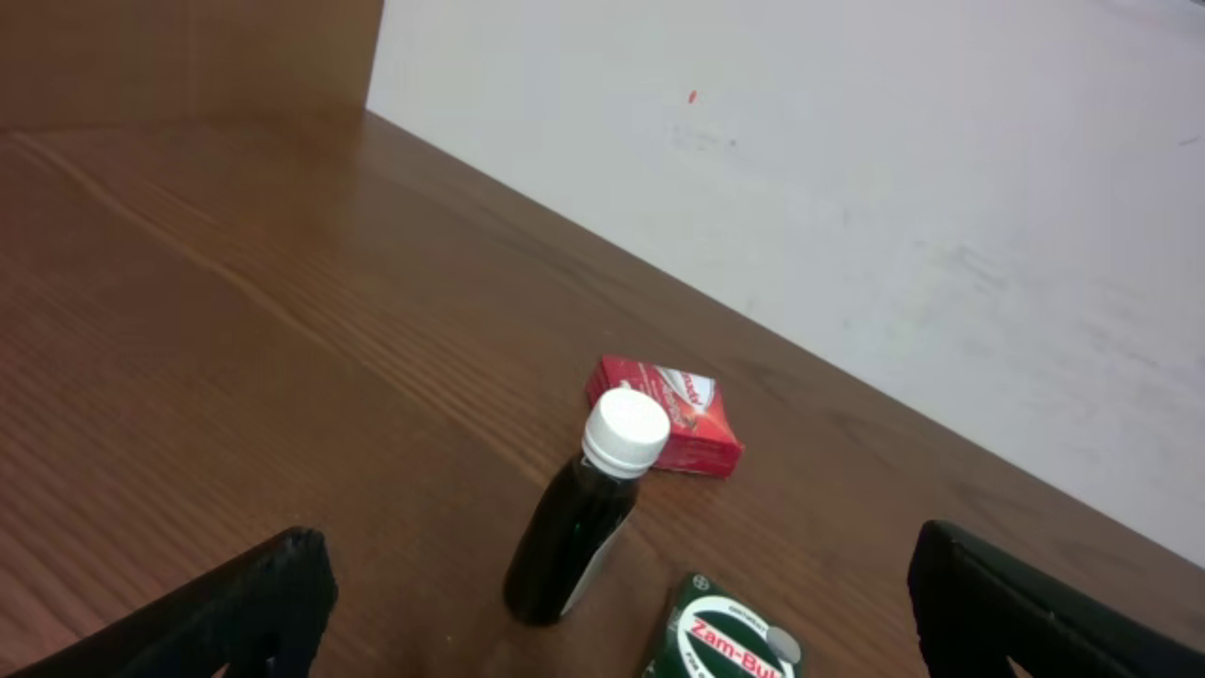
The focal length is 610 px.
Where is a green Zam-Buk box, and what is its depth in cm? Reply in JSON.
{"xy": [722, 643], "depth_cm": 26.3}
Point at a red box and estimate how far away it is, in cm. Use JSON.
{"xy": [705, 449], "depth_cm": 37.6}
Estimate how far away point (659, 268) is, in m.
0.654
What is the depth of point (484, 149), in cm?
68.5
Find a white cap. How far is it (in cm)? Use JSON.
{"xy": [626, 435], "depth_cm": 21.7}
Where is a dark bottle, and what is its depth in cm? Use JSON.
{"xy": [588, 501], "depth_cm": 22.9}
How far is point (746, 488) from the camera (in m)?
0.403
